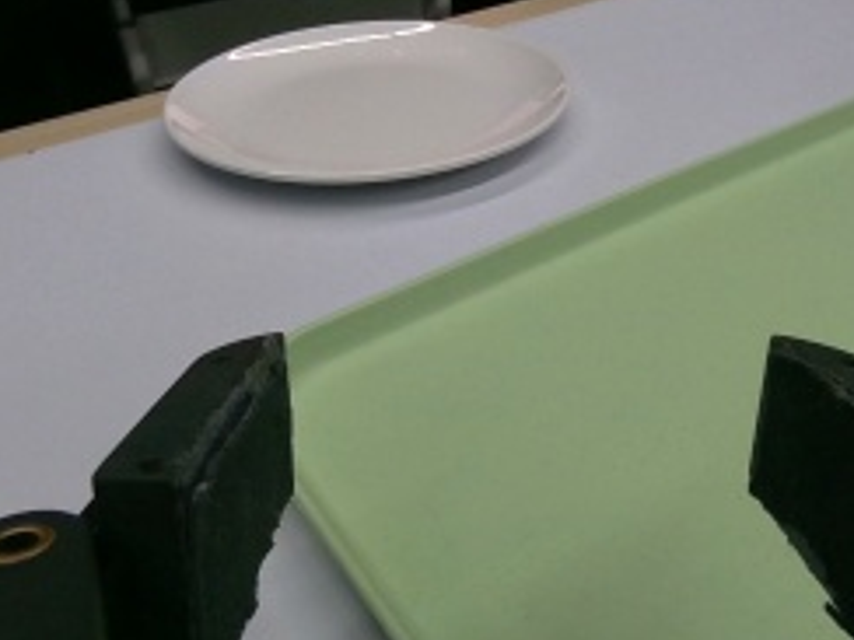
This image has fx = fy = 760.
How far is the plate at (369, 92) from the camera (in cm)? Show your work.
True size ≈ 20.6 cm
Edges: (166, 103), (565, 103)
Size in the image = 565 − 166 = 399 px
Depth = focal length × true size ÷ size in the image = 760 × 20.6 ÷ 399 = 39.2 cm
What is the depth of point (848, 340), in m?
0.249
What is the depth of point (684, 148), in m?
0.366
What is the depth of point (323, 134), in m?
0.382
